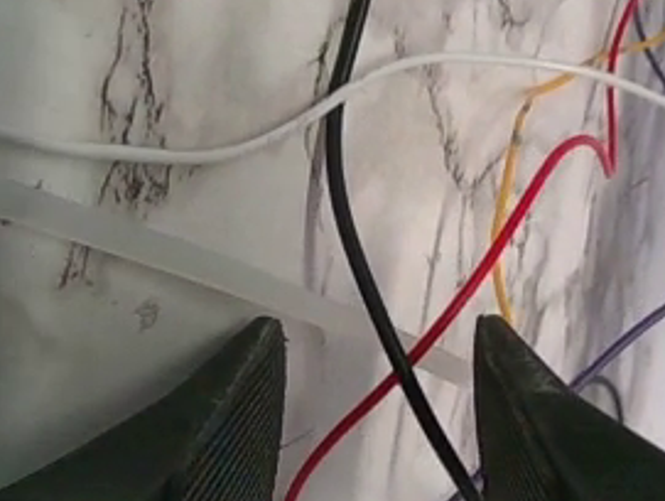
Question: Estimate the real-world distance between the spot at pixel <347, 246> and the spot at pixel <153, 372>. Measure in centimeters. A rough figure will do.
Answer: 4

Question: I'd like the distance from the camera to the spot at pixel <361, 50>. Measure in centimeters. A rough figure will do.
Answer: 16

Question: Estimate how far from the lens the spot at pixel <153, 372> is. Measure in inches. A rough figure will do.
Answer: 5

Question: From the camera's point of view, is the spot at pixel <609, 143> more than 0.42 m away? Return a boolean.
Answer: False

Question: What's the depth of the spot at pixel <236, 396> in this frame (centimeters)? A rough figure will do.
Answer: 11

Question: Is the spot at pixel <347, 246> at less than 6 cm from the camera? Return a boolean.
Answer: False

